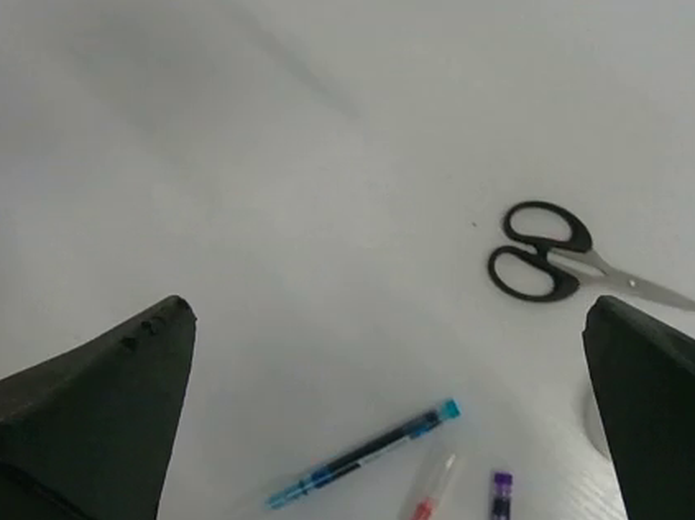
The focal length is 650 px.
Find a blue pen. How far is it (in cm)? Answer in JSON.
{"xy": [446, 412], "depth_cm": 33.7}
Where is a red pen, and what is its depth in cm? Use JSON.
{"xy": [431, 491], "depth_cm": 32.9}
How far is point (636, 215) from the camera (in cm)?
36.6
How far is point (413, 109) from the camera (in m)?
0.414
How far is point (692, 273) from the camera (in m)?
0.350
